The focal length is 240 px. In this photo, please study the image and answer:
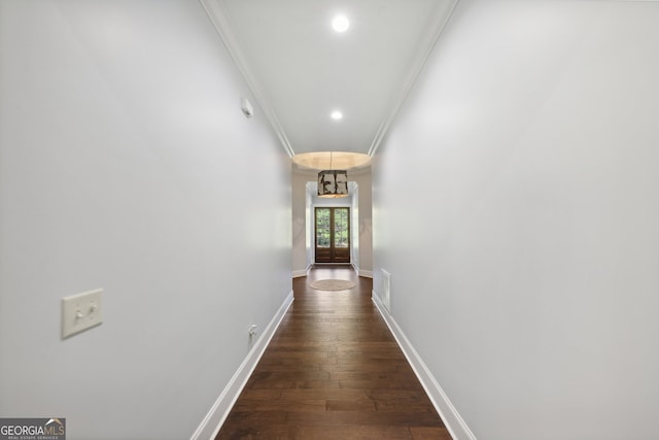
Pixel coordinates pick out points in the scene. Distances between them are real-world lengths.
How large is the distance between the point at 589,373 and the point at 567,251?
35cm

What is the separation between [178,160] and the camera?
117 centimetres

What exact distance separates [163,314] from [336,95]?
2295mm

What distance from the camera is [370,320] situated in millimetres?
3217

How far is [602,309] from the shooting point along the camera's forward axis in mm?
667

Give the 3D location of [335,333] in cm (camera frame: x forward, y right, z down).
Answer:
(285, 7, 132)

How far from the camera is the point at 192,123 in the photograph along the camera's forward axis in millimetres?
1273

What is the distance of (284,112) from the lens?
2.80 m

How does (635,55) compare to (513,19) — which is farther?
(513,19)

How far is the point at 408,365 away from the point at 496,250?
1594 millimetres

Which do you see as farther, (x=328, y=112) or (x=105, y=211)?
(x=328, y=112)

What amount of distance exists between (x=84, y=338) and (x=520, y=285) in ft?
4.85

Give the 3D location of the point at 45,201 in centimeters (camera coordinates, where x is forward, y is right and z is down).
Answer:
(64, -74, -5)

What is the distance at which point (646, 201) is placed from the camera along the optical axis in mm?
577

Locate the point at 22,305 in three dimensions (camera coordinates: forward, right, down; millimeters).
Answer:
(587, -739, 205)

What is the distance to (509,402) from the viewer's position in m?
0.99

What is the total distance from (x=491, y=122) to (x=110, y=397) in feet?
5.90

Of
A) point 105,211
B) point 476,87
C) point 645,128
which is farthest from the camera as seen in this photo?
point 476,87

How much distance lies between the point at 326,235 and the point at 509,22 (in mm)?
7847

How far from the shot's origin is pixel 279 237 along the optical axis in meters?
3.29

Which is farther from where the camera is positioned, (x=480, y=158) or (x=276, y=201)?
(x=276, y=201)

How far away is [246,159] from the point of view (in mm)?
2055

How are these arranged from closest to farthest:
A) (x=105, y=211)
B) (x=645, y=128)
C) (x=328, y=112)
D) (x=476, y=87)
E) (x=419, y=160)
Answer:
(x=645, y=128) → (x=105, y=211) → (x=476, y=87) → (x=419, y=160) → (x=328, y=112)
